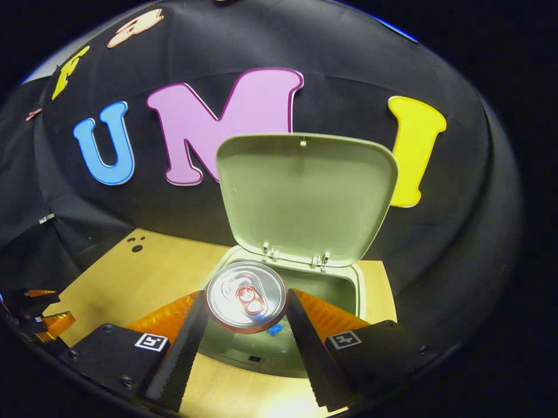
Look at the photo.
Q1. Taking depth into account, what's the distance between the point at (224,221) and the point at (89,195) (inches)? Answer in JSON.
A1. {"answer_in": 26.8}

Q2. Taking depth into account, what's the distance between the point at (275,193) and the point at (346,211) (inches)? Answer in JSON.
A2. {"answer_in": 3.1}

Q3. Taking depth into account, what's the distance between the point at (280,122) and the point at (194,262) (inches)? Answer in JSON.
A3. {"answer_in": 21.7}

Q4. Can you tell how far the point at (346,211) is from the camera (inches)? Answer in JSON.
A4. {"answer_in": 7.6}

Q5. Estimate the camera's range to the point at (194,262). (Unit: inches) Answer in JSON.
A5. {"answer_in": 22.4}

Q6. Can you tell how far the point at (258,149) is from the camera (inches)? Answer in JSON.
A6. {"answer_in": 6.9}

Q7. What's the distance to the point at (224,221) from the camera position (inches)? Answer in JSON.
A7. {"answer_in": 20.8}

